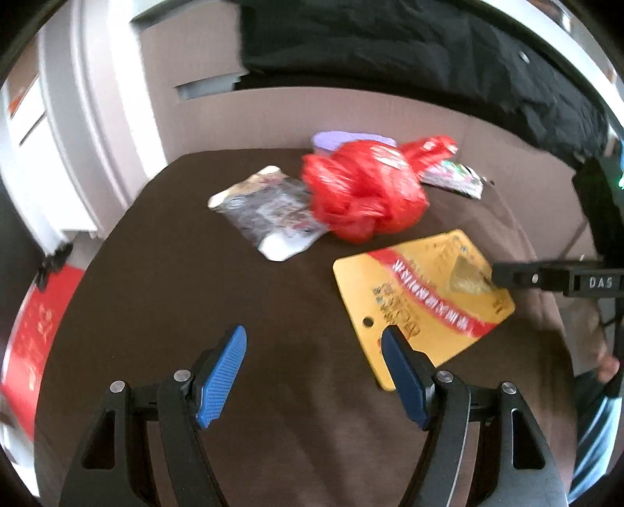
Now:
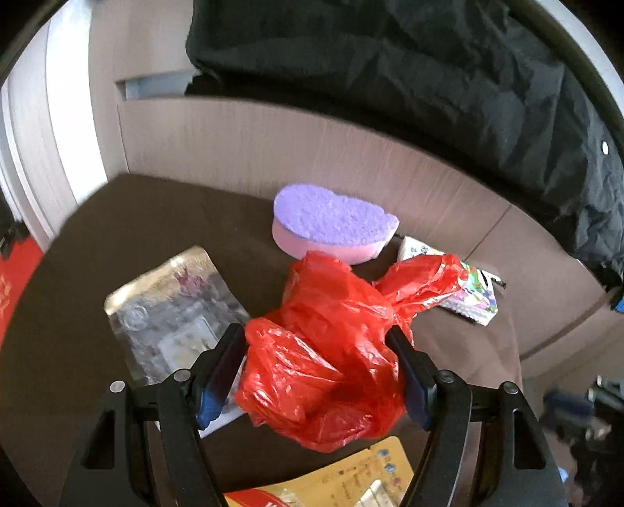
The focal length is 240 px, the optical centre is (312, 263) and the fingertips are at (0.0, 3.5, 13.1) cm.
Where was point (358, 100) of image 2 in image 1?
[347, 72]
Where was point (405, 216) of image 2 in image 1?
[398, 140]
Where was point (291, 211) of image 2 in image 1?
[324, 141]
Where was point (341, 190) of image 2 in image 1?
[353, 131]
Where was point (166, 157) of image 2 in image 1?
[222, 136]
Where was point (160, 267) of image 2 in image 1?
[245, 180]
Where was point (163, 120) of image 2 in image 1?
[219, 109]
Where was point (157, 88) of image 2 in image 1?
[210, 88]
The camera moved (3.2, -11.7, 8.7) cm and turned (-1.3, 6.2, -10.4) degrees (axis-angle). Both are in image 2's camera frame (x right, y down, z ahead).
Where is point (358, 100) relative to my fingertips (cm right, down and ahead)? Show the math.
Match in image 1: (347, 72)
Lens distortion: too large to triangulate
Depth by eye ~ 13.8 cm
Right of the camera ~ 3.3 cm
Down from the camera ~ -11.5 cm
Offset = (right, down, depth) - fingertips = (3.3, -11.5, 13.8) - (0.0, 3.5, 13.1) = (3.3, -15.0, 0.7) cm
Would the fingertips close on that exact spot? no
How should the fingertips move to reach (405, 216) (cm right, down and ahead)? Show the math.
Match in image 1: (398, 140)
Lens distortion: too large to triangulate
Depth by eye ~ 22.0 cm
Right of the camera ~ 9.0 cm
Down from the camera ~ -4.6 cm
Offset = (right, down, depth) - fingertips = (9.0, -4.6, 22.0) - (0.0, 3.5, 13.1) = (9.0, -8.1, 8.9) cm
Would the fingertips close on that exact spot? no
